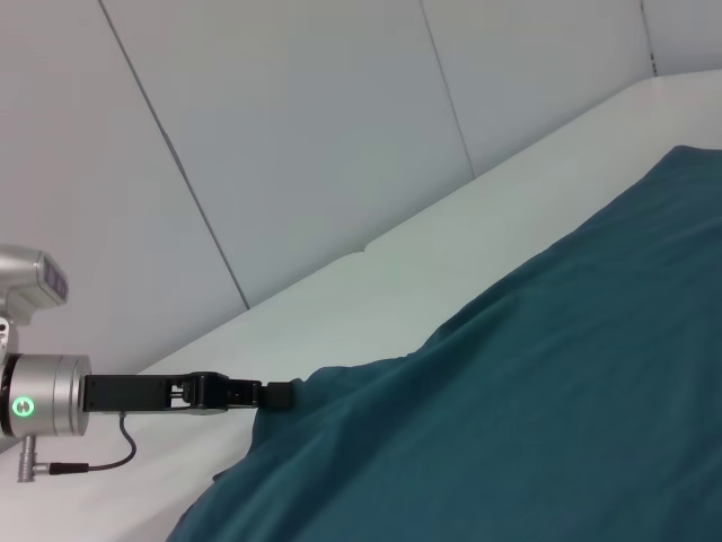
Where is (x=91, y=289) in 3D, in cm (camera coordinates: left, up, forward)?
(31.1, -1.8, 77.7)

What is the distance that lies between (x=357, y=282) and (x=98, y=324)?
29.9 cm

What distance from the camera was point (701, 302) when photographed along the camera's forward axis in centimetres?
48.9

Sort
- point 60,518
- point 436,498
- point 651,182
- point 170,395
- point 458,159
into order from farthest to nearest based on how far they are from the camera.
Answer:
point 458,159 > point 651,182 > point 60,518 > point 170,395 > point 436,498

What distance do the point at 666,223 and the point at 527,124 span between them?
0.449 metres

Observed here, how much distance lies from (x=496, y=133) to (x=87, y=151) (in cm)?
56.3

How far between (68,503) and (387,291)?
357mm

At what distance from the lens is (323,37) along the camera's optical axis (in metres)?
0.847

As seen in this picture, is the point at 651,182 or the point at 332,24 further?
the point at 332,24

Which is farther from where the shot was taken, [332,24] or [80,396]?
[332,24]

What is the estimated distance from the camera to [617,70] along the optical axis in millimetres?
1092

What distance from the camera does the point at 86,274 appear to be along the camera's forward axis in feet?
2.530

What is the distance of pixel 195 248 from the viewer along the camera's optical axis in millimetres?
825

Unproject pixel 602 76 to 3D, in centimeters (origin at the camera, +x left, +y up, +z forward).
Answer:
(-36.9, 31.0, 108.1)

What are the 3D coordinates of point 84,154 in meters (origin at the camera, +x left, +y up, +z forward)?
(0.306, 0.129, 0.745)

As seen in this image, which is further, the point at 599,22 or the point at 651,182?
the point at 599,22

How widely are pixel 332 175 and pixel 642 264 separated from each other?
0.440 m

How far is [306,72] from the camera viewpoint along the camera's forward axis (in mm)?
847

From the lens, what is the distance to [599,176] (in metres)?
0.798

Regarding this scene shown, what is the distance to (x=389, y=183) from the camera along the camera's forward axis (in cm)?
93.5

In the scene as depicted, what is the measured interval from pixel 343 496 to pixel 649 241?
35.3cm

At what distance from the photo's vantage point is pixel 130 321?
2.637ft

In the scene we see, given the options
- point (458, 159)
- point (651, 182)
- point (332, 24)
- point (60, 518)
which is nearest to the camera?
point (60, 518)
